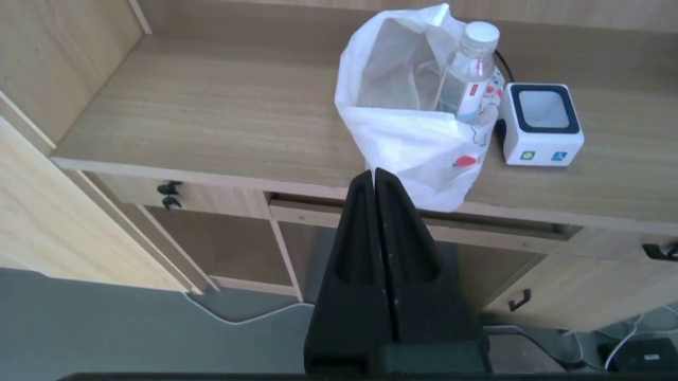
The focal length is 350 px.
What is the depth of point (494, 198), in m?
0.482
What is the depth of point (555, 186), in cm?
49.2
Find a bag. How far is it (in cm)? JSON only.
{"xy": [427, 147], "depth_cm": 42.5}
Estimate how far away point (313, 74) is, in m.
0.631
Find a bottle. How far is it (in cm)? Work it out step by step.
Pixel: (469, 69)
Opposite edges: (448, 61), (489, 78)
Size in pixels = √((489 - 448)² + (78 - 61)²) = 44 px
Actual size ≈ 5.1 cm
Distance from the camera = focal length · actual size / size in pixels = 350 · 5.1 / 44 = 40.6 cm
